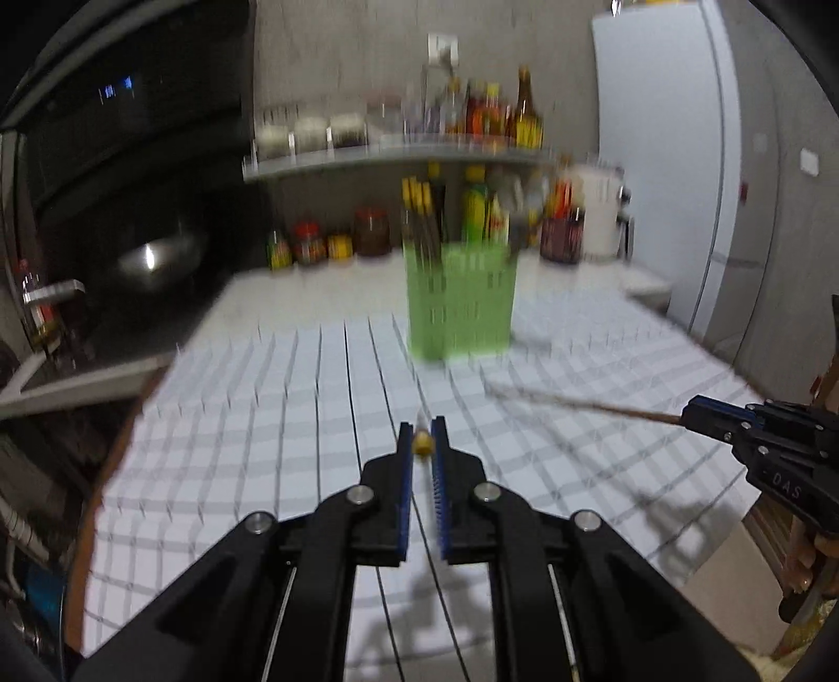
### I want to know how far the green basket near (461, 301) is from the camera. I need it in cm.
38.9

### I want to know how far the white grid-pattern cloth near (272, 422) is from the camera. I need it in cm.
32.5

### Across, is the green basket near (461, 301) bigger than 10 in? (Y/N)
N

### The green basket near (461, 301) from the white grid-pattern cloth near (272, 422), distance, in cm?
26.3

